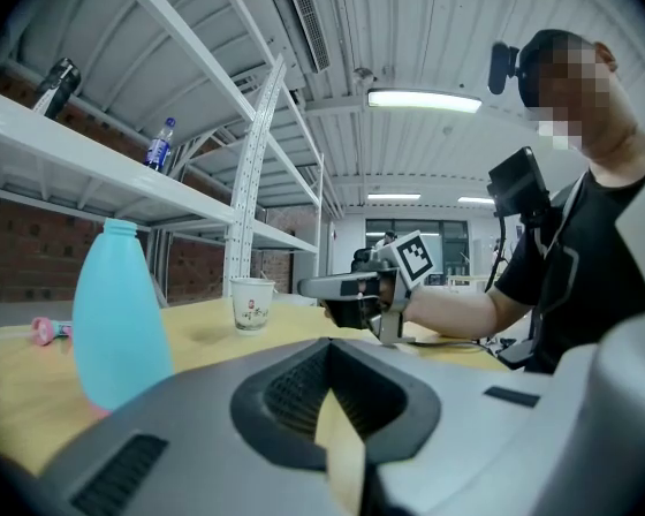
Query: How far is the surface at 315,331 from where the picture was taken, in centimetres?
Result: 31.6 centimetres
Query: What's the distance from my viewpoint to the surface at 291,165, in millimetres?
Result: 919 millimetres
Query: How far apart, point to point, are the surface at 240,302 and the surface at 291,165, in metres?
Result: 0.894 metres
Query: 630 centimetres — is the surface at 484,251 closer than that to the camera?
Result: yes
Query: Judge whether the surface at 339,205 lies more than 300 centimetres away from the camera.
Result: yes
